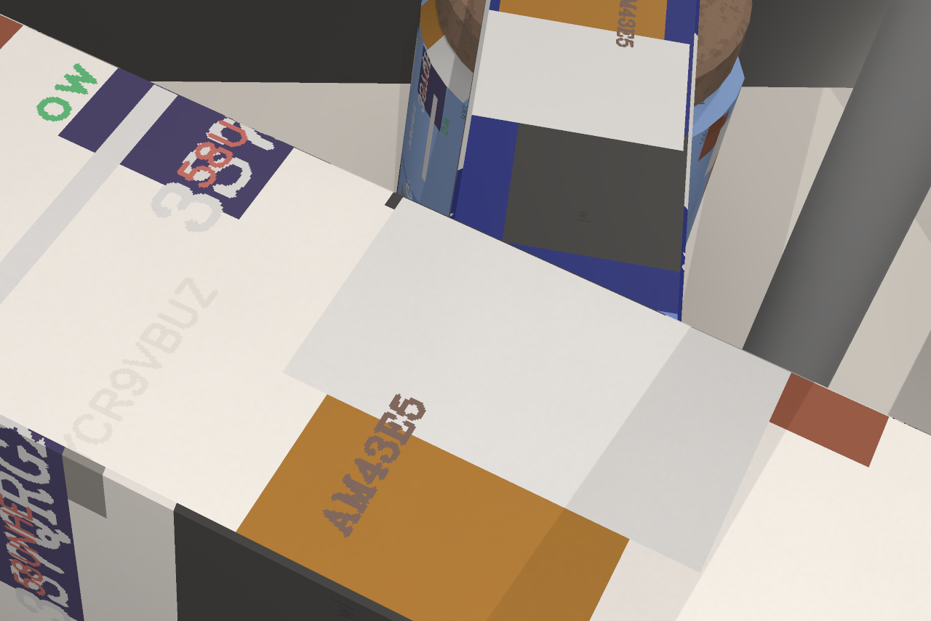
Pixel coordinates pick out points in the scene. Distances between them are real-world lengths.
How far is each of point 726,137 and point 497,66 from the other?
251mm

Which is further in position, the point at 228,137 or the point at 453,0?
the point at 453,0

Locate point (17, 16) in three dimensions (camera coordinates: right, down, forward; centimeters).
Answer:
(-13.9, -9.1, 53.6)

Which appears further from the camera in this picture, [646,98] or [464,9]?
[464,9]

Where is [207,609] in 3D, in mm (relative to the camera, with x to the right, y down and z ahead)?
(-35, 40, 232)

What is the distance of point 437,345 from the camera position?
23.3 centimetres

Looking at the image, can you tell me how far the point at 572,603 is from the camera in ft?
0.70

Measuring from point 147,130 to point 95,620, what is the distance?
72mm

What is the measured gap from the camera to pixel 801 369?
0.31m

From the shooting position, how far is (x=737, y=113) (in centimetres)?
54.7

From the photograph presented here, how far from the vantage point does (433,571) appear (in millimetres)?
213

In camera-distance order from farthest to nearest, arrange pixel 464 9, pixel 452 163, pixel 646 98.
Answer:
pixel 452 163, pixel 464 9, pixel 646 98

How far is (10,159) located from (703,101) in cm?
21.4

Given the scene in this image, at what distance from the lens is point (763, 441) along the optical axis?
230 mm

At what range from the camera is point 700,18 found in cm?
41.1

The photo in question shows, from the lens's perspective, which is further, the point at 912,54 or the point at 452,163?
the point at 452,163

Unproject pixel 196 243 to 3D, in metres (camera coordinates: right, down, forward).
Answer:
(-0.037, -0.009, 0.239)

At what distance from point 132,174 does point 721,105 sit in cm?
21.0

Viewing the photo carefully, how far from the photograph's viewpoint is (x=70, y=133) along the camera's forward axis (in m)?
0.25

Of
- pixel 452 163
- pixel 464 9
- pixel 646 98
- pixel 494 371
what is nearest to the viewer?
pixel 494 371

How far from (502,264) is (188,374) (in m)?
0.05

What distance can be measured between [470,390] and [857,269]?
0.09m

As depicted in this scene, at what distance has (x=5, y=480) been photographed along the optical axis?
231 mm
